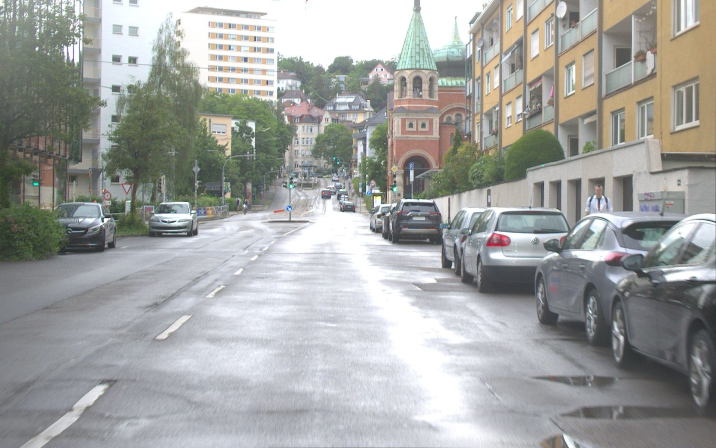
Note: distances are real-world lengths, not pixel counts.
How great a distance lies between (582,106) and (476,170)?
10.4m

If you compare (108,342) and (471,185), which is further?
(471,185)

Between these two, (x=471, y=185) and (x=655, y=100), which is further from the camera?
(x=471, y=185)

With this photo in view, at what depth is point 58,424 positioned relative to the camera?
8381mm

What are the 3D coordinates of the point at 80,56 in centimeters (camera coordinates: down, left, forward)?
(-413, 701, 3256)

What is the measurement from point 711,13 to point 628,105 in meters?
10.8

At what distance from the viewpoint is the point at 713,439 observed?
8.27 metres

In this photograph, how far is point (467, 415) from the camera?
9077mm

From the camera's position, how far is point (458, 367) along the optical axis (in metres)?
11.5

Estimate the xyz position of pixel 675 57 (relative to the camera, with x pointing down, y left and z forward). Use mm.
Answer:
(-4976, -9867, 39466)

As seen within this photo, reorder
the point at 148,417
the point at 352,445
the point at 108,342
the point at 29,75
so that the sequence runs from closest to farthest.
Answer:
the point at 352,445 → the point at 148,417 → the point at 108,342 → the point at 29,75

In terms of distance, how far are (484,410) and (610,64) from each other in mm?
41387

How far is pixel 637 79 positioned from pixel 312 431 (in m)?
39.6

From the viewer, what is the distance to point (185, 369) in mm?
10909

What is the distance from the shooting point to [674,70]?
39.5 meters

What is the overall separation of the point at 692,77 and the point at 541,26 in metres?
29.7

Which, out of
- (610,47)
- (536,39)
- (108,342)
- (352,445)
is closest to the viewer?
(352,445)

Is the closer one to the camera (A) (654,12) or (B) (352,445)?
(B) (352,445)

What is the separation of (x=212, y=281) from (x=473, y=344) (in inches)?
350

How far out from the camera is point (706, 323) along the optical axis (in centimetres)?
942

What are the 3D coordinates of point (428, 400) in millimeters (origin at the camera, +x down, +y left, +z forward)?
(1346, -544, 9564)

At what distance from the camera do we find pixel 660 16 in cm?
4429

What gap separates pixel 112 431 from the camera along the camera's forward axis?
826 centimetres
